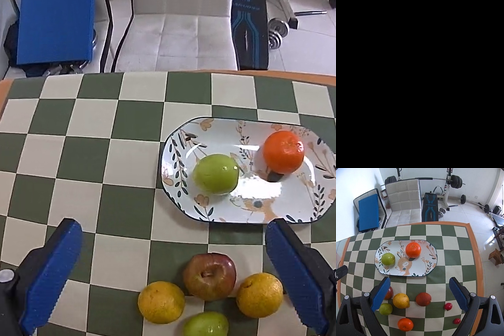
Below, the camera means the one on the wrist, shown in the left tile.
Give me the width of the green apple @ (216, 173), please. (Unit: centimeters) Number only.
6.0
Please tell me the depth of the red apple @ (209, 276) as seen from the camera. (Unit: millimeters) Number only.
283
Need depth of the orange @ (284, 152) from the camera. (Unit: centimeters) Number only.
34.8
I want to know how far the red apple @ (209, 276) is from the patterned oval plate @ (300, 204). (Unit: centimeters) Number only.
18.0
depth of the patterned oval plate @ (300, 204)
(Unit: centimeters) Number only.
36.0
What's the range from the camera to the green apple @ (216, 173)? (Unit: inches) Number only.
13.1
